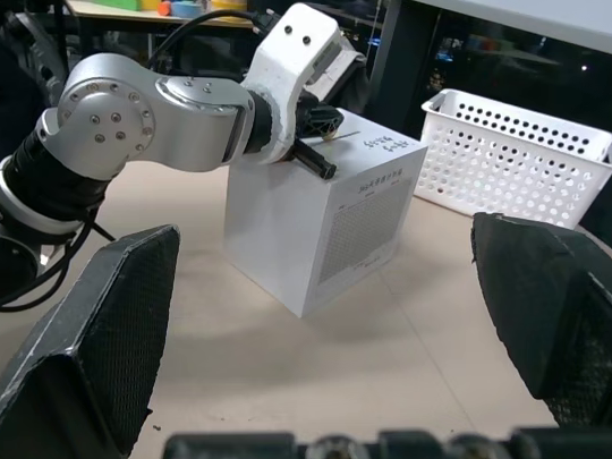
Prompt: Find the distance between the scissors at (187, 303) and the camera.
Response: no scissors in this image

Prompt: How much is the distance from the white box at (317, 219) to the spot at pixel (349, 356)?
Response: 12 centimetres

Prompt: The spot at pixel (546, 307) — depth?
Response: 8 centimetres

